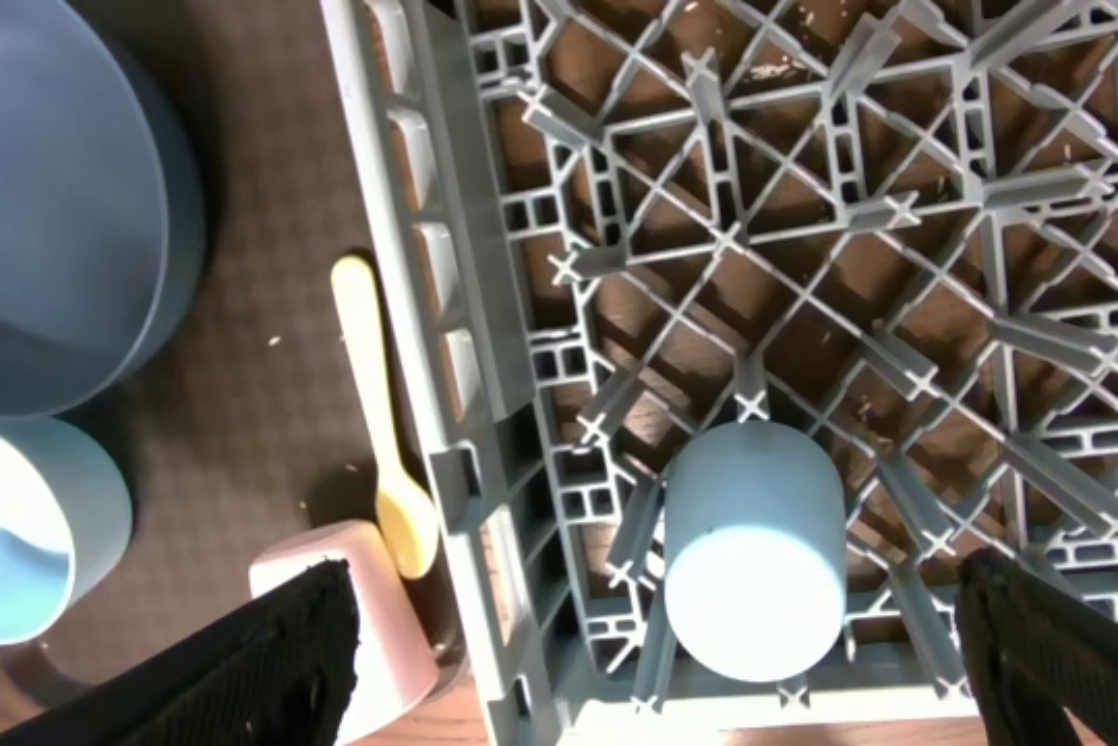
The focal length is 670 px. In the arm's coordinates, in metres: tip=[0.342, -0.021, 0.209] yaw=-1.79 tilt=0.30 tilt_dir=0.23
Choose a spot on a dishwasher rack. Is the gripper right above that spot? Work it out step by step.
Dishwasher rack: at (1065, 247)
Spot straight below the gripper: (710, 373)
Gap right in the image ~ 0.139 m
Gap up in the image ~ 0.056 m
Image right, in the arm's axes = (cos(yaw), sin(yaw)) = (cos(-1.79), sin(-1.79)) = (-0.217, -0.976)
Image up, in the arm's axes = (-sin(yaw), cos(yaw)) = (0.976, -0.217)
Move = gap right * image right + gap up * image up = 0.139 * (-0.217, -0.976) + 0.056 * (0.976, -0.217) = (0.024, -0.148) m
Target = tip + move = (0.342, -0.021) + (0.024, -0.148) = (0.366, -0.169) m
Distance to move = sqrt(0.024**2 + (-0.148)**2) = 0.150 m
Lined up (within 0.02 m)? 0.150 >= 0.02, so no
